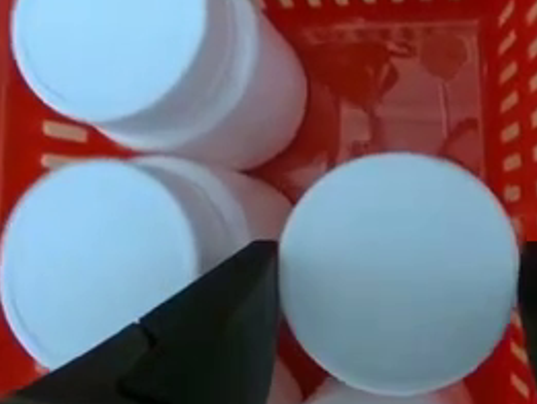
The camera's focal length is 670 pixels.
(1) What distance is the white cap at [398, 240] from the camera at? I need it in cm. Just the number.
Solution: 10
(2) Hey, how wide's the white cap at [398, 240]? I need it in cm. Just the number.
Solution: 3
